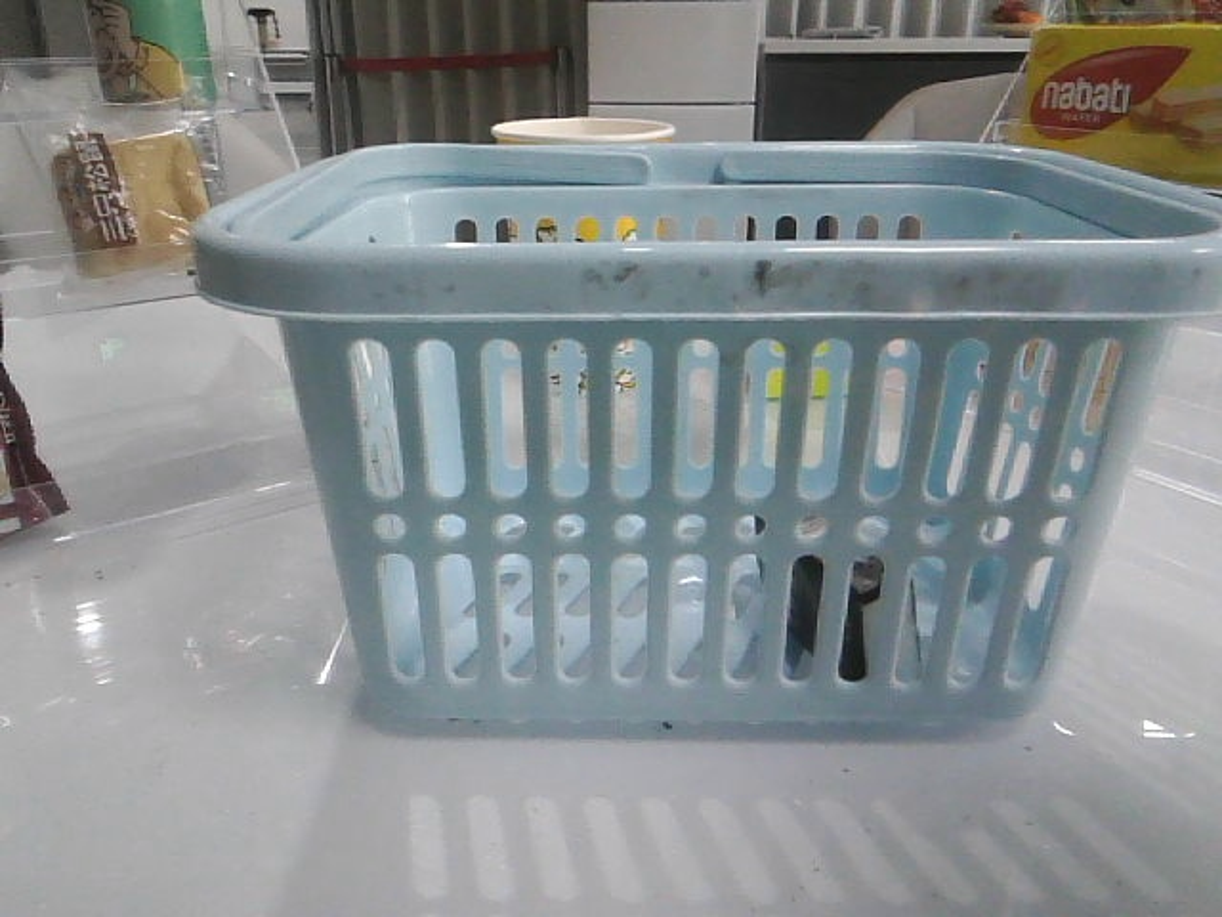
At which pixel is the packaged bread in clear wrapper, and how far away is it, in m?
(132, 205), 0.534 m
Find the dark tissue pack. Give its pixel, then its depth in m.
(852, 654), 0.327 m
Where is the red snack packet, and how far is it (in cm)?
(29, 495), 46.0 cm
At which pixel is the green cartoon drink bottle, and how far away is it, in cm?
(144, 50), 56.0 cm
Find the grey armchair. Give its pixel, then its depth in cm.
(986, 107), 166.1 cm
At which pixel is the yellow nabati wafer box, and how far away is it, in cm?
(1140, 98), 58.9 cm
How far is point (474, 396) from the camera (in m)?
0.276
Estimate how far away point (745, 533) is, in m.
0.297
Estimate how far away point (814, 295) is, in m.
0.242
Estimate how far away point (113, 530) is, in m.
0.479
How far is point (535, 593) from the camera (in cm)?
30.9
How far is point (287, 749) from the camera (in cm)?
33.6
